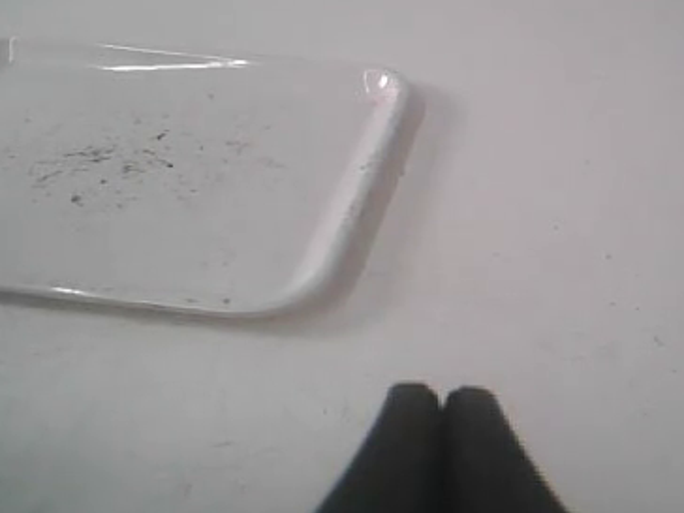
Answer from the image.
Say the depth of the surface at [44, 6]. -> The camera sees the surface at [44, 6] at a depth of 0.611 metres.
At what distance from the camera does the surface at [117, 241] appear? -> In camera coordinates, the surface at [117, 241] has a depth of 0.408 metres.
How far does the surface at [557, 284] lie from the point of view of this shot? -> By my estimate, the surface at [557, 284] is 0.365 metres from the camera.
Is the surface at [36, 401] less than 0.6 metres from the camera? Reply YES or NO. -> YES
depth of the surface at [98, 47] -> The depth of the surface at [98, 47] is 0.540 metres.
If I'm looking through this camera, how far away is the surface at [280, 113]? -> The surface at [280, 113] has a depth from the camera of 0.479 metres.
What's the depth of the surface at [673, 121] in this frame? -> The distance between the camera and the surface at [673, 121] comes out to 0.451 metres.
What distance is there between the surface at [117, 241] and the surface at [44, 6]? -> The segment joining the surface at [117, 241] and the surface at [44, 6] has a length of 0.271 metres.
